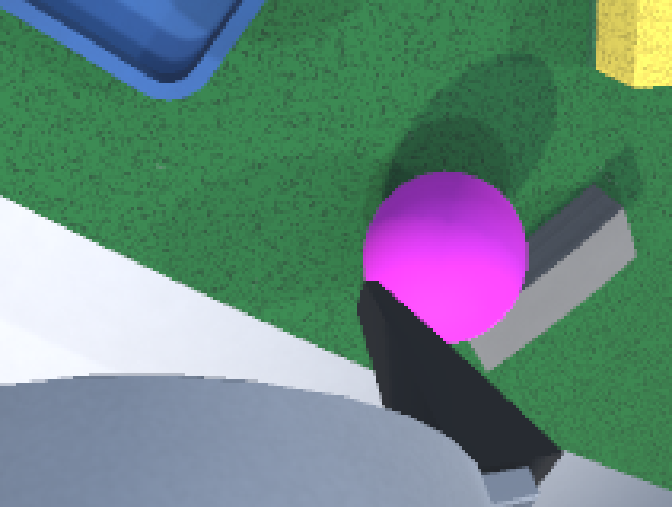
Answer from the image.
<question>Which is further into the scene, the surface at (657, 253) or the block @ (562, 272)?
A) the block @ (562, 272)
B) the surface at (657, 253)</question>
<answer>B</answer>
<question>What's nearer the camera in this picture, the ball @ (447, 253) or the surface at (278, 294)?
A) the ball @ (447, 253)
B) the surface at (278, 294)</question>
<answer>A</answer>
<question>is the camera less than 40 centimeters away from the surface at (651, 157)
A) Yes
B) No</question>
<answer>A</answer>
